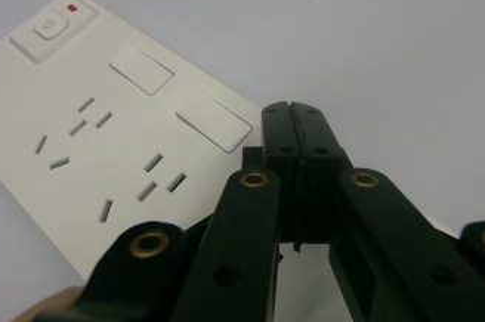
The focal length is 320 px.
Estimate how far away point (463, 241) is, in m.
0.06
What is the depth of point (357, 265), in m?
0.07
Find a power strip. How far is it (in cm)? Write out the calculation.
Location: (87, 145)
Edges: (16, 200), (182, 59)
Apparent size = √((182 − 16)² + (200 − 59)²) = 218 px
True size ≈ 8.4 cm
Distance from the camera = focal length × true size / apparent size = 320 × 8.4 / 218 = 12.3 cm
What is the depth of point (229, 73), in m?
0.17
